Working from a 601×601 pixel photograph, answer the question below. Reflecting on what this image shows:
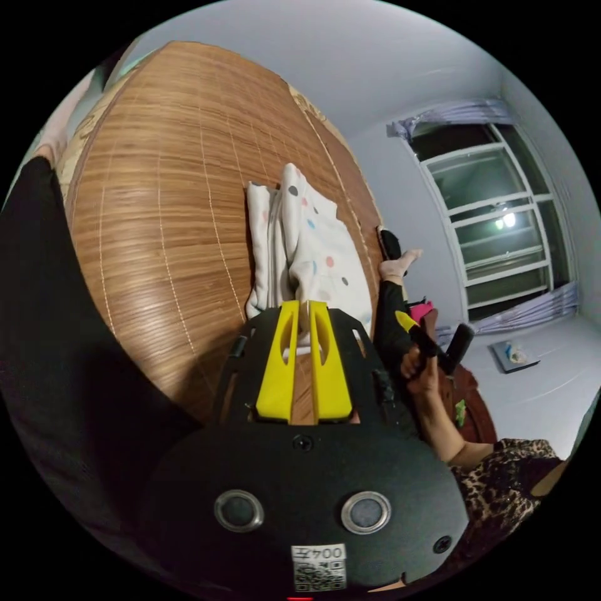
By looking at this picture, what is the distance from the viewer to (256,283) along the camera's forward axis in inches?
11.29

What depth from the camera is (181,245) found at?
0.208 m

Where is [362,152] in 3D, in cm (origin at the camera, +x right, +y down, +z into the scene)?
(96.2, -251.6, 215.3)

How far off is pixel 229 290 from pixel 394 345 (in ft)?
2.218

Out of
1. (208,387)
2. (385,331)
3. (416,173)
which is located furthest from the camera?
(416,173)

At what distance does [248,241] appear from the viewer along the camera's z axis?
30.4 centimetres

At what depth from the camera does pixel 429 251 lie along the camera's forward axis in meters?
2.163

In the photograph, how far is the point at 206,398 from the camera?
0.202m

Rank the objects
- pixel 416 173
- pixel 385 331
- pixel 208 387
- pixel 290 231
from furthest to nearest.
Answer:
pixel 416 173 > pixel 385 331 > pixel 290 231 > pixel 208 387

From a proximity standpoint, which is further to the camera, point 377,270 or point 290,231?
point 377,270

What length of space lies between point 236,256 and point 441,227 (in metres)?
2.919

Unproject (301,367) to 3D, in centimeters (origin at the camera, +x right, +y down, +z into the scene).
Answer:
(-0.6, 12.2, 34.1)

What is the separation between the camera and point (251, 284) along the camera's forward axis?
296 millimetres

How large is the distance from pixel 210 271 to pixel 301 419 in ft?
1.061

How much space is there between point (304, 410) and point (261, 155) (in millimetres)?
635

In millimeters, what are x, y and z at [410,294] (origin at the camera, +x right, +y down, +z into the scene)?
(1643, -175, 2432)

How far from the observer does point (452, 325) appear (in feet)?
7.226

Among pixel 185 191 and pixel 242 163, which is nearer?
pixel 185 191

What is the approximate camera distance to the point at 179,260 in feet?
0.672

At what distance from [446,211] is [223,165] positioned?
2.978 metres

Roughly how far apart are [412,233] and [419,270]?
0.553 meters

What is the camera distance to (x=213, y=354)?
0.741 feet
